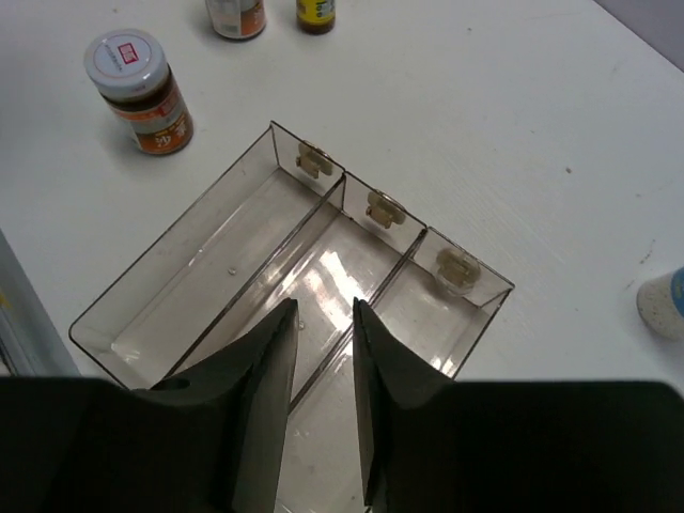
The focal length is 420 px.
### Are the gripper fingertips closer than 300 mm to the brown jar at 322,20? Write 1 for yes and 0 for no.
0

